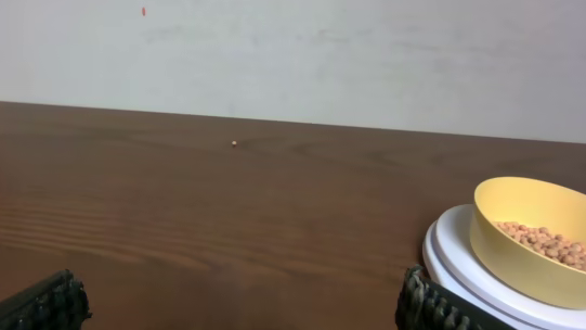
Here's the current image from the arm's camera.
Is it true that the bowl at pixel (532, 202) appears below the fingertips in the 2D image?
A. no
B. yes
A. no
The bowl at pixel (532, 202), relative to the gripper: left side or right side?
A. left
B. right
B. right
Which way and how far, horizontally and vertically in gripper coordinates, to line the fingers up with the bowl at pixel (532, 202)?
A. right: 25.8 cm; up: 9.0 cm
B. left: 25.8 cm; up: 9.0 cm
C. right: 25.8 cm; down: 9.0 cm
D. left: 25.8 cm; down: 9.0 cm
C. right: 25.8 cm; down: 9.0 cm
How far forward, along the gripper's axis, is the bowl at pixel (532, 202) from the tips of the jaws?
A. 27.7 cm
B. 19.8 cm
B. 19.8 cm
